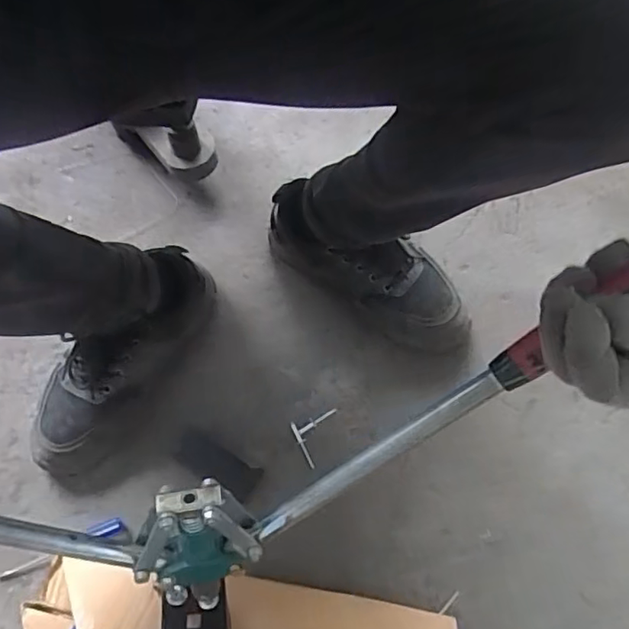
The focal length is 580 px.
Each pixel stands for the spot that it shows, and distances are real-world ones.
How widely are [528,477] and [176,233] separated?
499mm

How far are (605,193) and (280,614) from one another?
61.8 cm

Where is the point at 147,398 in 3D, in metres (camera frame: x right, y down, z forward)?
(-0.165, 0.084, 0.572)

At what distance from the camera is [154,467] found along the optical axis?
1.843ft

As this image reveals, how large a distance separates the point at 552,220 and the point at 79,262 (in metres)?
0.550

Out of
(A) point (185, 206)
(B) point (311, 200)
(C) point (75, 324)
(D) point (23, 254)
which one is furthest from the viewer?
(A) point (185, 206)

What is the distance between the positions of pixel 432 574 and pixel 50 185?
0.670m

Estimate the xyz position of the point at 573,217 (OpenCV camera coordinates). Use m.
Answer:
(0.320, -0.119, 0.712)

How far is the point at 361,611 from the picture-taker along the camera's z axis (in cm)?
49.2

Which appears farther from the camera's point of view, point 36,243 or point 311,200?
point 311,200

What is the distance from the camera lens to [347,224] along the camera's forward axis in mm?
548

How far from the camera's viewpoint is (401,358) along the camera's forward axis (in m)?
0.631

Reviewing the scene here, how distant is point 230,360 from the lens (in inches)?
24.82

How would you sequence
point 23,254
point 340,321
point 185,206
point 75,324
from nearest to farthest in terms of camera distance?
1. point 23,254
2. point 75,324
3. point 340,321
4. point 185,206

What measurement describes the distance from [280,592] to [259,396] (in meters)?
0.192

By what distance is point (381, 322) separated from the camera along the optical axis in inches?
25.40

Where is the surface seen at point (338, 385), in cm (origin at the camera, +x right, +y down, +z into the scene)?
(2.6, 7.6, 62.2)

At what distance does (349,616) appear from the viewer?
1.604ft

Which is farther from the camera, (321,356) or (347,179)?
(321,356)

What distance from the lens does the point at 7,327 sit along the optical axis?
508 mm

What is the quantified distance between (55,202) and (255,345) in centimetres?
35.6

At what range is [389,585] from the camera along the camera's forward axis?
52.4 centimetres
